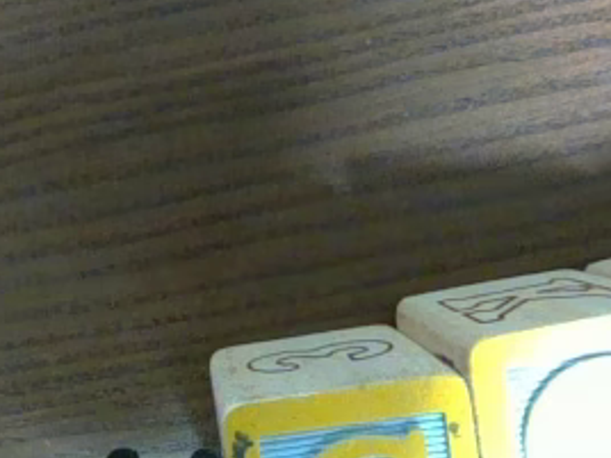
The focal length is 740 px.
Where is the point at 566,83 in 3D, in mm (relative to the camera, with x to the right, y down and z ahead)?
(39, -23, 124)

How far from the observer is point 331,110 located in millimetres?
118

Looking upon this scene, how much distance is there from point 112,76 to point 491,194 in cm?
6.2

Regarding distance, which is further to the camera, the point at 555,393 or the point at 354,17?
the point at 354,17

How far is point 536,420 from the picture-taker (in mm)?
94

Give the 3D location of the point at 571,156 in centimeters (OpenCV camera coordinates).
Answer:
(4.0, -1.1, 12.5)

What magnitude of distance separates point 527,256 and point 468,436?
43 mm

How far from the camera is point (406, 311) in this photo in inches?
4.55

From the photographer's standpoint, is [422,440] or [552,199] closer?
[422,440]

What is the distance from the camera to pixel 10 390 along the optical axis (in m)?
0.112

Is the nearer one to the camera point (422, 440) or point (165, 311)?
point (422, 440)

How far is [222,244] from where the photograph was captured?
0.382 feet

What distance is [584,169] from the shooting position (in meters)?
0.126

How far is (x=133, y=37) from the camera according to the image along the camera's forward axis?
112mm

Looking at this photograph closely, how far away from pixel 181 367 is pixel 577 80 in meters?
0.076

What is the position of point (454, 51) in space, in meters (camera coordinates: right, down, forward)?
(0.022, -0.027, 0.121)

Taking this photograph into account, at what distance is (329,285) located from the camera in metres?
0.120

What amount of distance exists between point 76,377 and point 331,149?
0.177 ft

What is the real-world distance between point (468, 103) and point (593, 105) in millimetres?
19

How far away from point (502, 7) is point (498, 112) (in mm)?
16

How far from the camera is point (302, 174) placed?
0.118 meters
